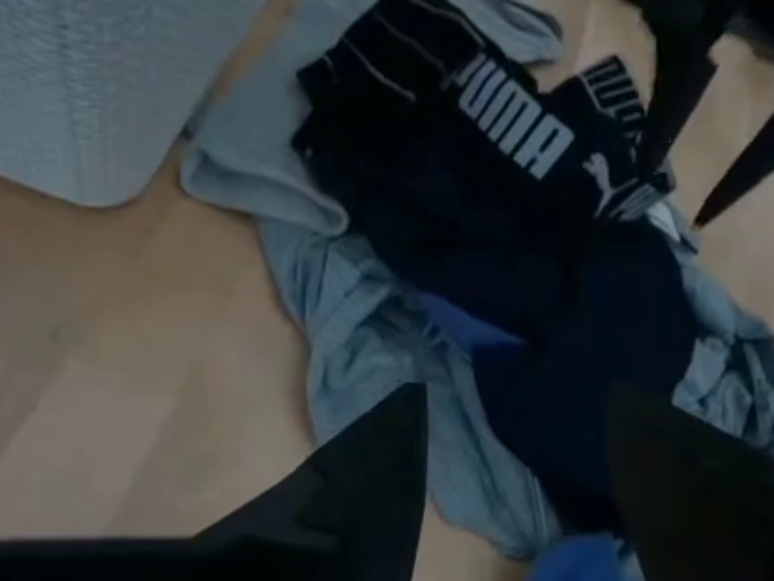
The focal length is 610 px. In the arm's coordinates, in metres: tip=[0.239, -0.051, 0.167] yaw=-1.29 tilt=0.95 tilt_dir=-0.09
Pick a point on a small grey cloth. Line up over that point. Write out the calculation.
Small grey cloth: pixel (379, 347)
Where the gripper would land: (297, 541)
Gap right in the picture ≈ 0.020 m
Gap up in the picture ≈ 0.079 m
Picture right, in the arm's axes = (cos(yaw), sin(yaw)) = (cos(-1.29), sin(-1.29)) = (0.277, -0.961)
Picture up, in the arm's axes = (-sin(yaw), cos(yaw)) = (0.961, 0.277)
Move = gap right * picture right + gap up * picture up = 0.020 * (0.277, -0.961) + 0.079 * (0.961, 0.277) = (0.081, 0.003) m
New position = tip + move = (0.239, -0.051) + (0.081, 0.003) = (0.320, -0.048) m
Distance to move = sqrt(0.081^2 + 0.003^2) = 0.081 m
Lined up already (within 0.02 m)? 0.081 >= 0.02, so no
